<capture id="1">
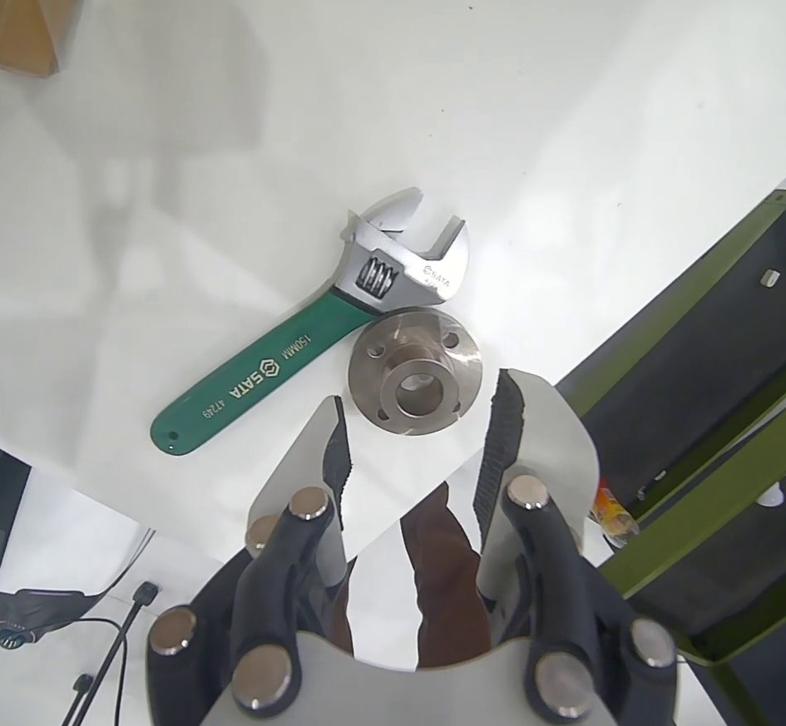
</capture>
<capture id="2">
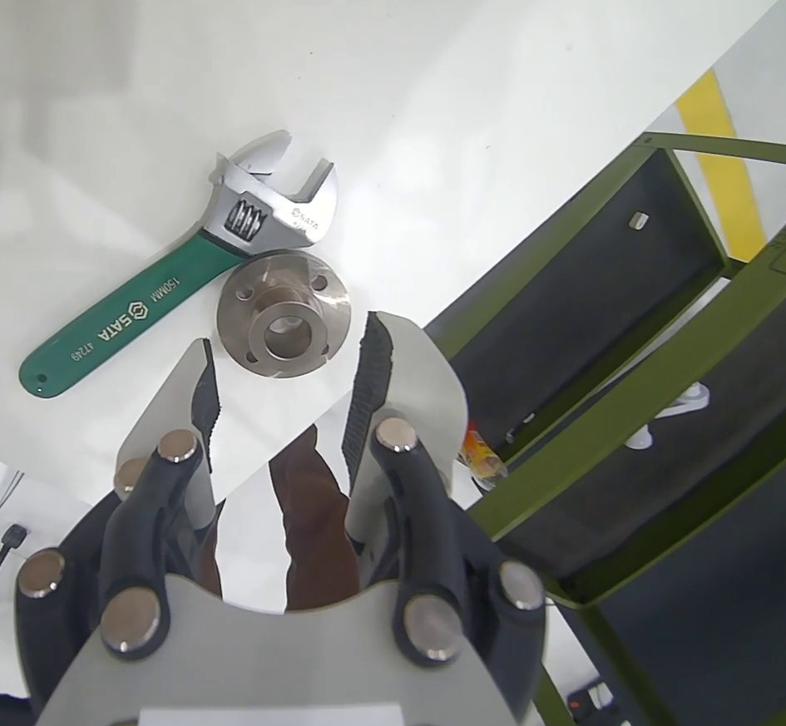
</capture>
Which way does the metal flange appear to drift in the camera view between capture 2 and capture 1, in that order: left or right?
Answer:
right
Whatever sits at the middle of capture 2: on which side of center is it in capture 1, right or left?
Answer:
right
